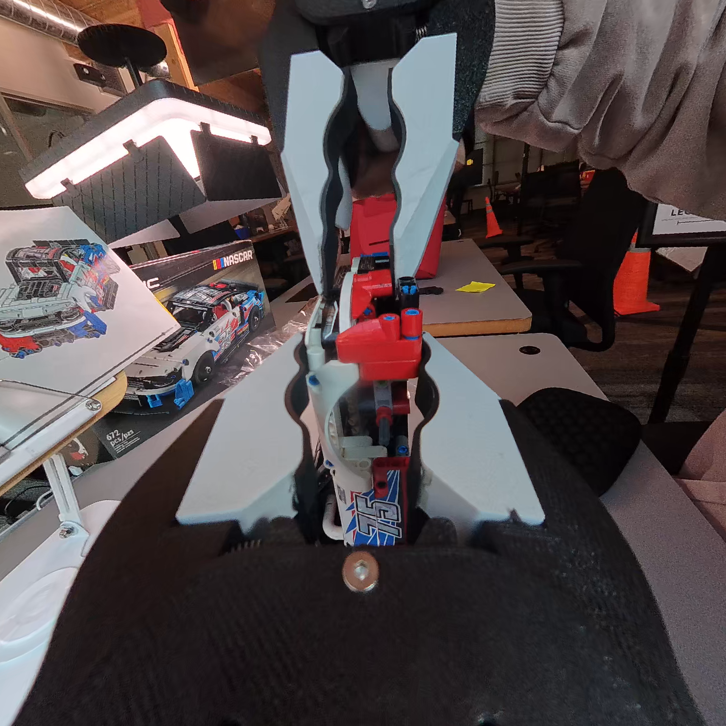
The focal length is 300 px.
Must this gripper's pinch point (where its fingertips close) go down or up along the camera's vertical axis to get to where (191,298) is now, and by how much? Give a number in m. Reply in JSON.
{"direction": "up", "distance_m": 0.099}

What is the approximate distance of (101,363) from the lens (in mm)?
335

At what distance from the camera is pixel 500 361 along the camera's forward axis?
0.564 metres

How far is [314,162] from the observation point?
12.9 centimetres

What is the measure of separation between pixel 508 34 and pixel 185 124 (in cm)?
32.3

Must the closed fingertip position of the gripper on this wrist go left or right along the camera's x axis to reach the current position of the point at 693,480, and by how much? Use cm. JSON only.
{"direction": "right", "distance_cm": 33.8}

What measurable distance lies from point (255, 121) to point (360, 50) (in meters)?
0.392

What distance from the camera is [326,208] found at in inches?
5.13

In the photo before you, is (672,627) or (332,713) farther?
(672,627)

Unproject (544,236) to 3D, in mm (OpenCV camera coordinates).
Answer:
(2590, -1812, 4352)

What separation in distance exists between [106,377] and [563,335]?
1.253 meters

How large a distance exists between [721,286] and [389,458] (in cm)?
356.6

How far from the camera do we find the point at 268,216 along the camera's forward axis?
3809 millimetres

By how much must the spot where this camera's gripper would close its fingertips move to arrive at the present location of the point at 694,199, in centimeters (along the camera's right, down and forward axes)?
(28.1, -12.5, 10.6)

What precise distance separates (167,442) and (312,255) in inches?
19.81

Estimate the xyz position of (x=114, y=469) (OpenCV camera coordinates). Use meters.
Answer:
(-0.375, 0.161, 0.459)

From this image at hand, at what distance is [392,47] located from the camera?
133 mm

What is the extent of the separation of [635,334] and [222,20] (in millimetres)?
4645

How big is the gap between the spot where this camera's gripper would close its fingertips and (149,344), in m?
0.383

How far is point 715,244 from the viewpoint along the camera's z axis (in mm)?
544

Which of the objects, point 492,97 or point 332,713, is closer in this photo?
point 332,713

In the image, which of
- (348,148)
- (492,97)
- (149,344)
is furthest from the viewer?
(149,344)

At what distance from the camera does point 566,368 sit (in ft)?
1.680

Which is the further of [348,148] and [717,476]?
[717,476]

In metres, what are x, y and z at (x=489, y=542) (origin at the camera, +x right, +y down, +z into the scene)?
(0.025, 0.036, 0.060)

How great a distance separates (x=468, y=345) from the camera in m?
0.637

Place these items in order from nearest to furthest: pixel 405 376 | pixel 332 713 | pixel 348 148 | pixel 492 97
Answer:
1. pixel 332 713
2. pixel 405 376
3. pixel 348 148
4. pixel 492 97
